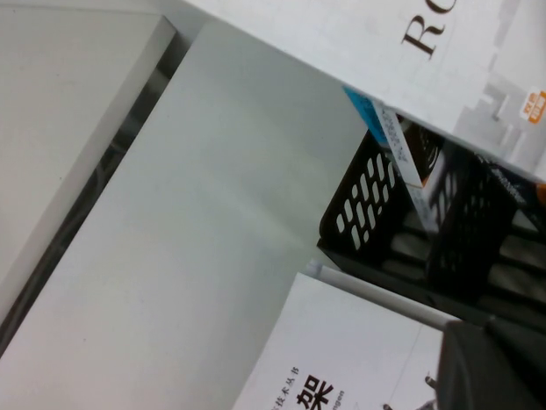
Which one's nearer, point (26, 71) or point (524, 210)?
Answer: Point (524, 210).
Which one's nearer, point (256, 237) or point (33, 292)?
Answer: Point (256, 237).
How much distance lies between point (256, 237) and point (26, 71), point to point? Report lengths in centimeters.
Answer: 52.5 cm.
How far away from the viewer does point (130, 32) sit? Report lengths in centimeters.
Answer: 74.6 cm.
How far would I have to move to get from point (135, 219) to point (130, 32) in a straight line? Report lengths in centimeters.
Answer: 29.8 cm.
